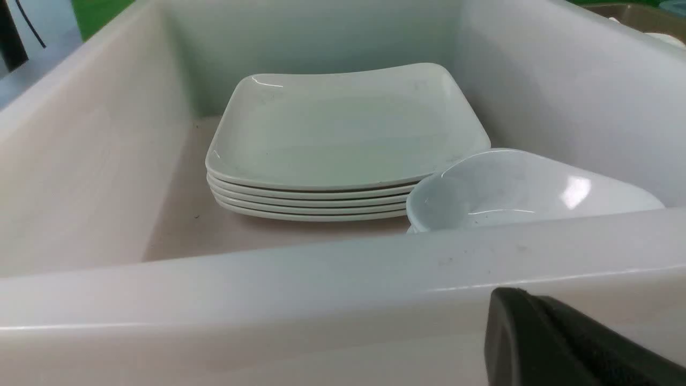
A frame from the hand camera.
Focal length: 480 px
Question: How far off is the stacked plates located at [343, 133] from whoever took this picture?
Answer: 44.4 cm

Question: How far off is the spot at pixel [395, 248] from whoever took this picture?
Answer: 14.7 cm

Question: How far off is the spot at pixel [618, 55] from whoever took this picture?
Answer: 31.7 cm

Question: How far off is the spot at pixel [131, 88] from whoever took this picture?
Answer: 39.1 cm

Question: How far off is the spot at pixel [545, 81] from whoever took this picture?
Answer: 39.8 cm

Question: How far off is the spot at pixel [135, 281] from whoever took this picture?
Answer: 14.3 cm

